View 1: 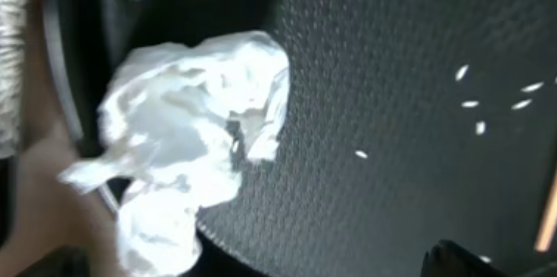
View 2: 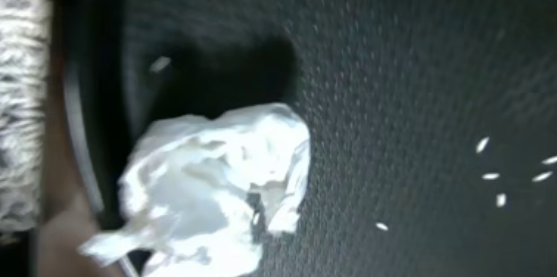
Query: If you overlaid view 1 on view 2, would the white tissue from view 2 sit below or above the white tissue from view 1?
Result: below
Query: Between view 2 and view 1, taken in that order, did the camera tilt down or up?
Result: down
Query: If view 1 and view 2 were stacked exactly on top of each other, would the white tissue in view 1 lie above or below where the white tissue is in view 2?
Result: above
